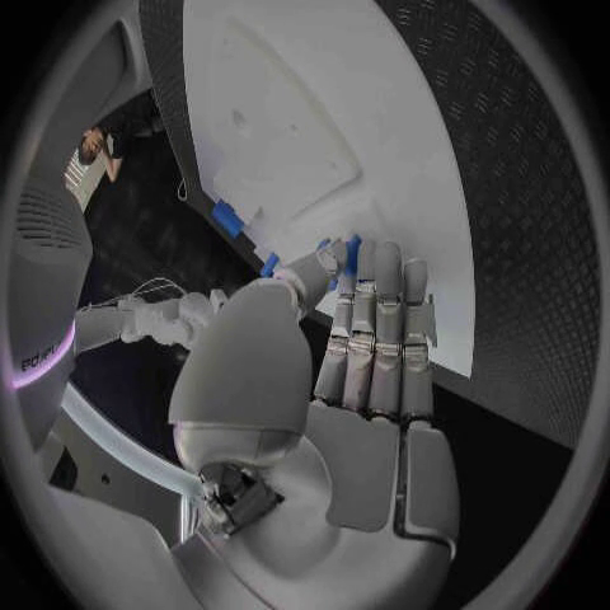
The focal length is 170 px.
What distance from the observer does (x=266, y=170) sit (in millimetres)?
129

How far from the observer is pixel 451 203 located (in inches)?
2.57

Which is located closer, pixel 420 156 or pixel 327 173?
pixel 420 156

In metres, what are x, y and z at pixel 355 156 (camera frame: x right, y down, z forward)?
(0.027, -0.068, 0.083)

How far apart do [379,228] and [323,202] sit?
0.048 m

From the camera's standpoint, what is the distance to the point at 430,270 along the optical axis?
105 mm

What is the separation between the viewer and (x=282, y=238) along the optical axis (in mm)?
227

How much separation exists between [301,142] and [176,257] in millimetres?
1228

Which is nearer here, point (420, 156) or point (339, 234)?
point (420, 156)

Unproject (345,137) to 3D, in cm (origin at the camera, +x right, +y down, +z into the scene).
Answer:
(2.0, -7.5, 7.8)

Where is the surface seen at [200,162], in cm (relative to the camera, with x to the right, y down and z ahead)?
(-16.5, -17.6, 19.9)

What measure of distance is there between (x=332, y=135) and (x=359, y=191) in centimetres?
3.5

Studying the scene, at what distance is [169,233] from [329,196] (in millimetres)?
1251

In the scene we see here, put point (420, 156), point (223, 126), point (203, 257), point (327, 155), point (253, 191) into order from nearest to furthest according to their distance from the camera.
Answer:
point (420, 156), point (327, 155), point (223, 126), point (253, 191), point (203, 257)

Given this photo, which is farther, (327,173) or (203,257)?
(203,257)

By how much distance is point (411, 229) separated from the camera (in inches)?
3.74

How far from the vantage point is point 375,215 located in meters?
0.106

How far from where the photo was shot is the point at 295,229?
0.190 metres

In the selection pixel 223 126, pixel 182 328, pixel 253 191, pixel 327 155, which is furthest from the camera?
pixel 182 328

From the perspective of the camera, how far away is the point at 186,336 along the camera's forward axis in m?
0.329

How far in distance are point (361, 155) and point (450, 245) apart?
68 millimetres

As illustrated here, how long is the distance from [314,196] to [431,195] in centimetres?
8.0

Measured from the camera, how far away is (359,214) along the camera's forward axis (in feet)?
0.373
